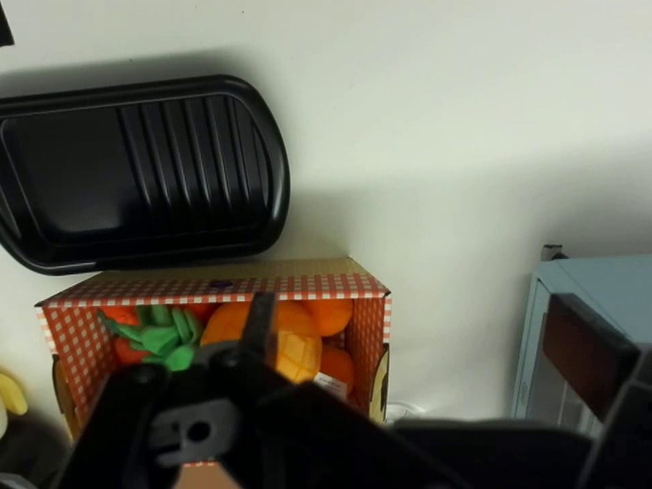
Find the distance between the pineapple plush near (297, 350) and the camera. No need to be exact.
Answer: Its depth is about 0.39 m.
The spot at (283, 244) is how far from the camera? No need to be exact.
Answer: Somewhere near 0.46 m.
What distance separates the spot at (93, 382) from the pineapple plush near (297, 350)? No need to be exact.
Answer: Roughly 0.19 m in a straight line.
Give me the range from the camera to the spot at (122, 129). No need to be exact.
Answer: It's 0.41 m away.
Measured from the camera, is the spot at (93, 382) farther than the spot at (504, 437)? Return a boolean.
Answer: true
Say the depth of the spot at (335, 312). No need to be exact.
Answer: About 0.44 m from the camera.
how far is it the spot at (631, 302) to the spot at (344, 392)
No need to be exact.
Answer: Around 0.24 m, point to point.
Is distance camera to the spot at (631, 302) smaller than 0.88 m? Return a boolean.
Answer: true
